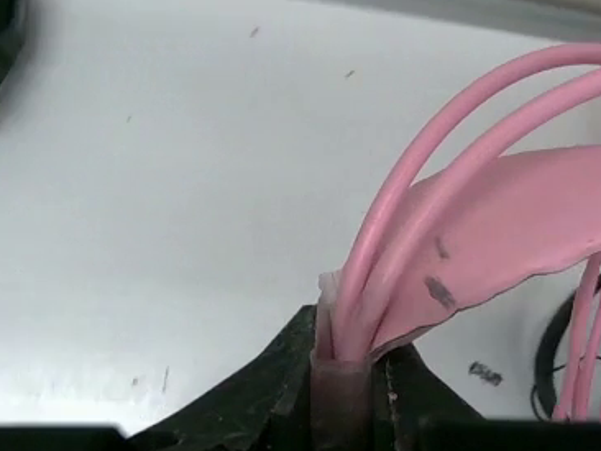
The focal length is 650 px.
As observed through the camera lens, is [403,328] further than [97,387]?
No

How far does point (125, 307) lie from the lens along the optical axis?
468 millimetres

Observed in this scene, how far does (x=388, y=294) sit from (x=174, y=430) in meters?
0.049

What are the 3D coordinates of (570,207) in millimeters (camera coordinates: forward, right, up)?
(119, 52, 3)

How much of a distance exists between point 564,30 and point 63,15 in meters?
0.441

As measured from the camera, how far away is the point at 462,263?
116 mm

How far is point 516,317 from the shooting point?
50.4cm

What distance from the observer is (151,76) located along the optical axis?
1.713 ft

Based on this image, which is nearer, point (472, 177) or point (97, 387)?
point (472, 177)

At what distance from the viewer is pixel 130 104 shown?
51.3 cm

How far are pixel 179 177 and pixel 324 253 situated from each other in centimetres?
12.3

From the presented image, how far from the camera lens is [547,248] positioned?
0.115m

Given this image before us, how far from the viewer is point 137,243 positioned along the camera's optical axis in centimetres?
48.2

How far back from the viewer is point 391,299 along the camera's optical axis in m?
0.118

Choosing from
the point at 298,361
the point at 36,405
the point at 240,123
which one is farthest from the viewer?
the point at 240,123

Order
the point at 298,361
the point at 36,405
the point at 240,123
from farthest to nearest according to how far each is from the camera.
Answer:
the point at 240,123
the point at 36,405
the point at 298,361

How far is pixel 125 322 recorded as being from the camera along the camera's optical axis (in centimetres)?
46.5

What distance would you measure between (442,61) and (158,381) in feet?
1.164

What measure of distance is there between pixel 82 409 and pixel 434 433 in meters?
0.452

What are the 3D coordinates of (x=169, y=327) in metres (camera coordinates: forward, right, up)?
(0.468, -0.091, -0.073)

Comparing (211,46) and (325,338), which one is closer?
(325,338)

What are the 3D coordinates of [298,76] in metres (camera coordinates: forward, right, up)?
(0.540, -0.001, 0.122)

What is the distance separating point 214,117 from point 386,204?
0.410 metres
